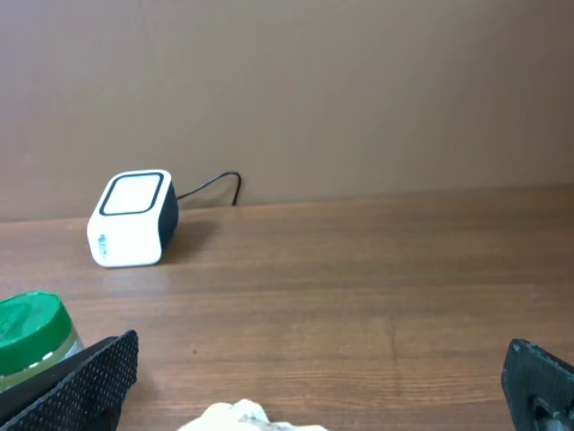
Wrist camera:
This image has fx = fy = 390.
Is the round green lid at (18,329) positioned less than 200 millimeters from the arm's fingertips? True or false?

false

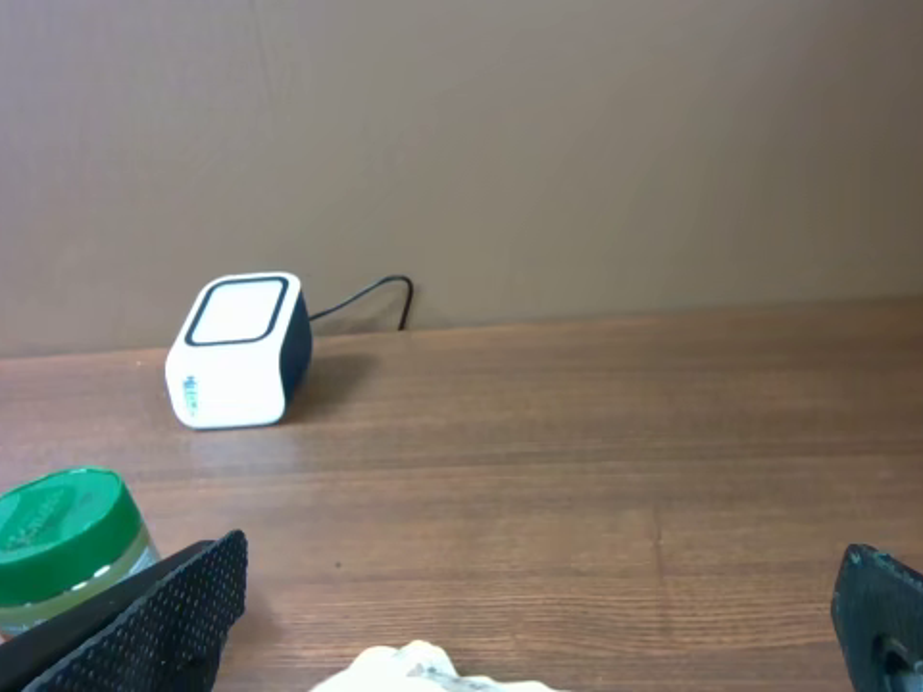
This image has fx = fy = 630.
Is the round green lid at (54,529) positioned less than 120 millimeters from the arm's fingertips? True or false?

false

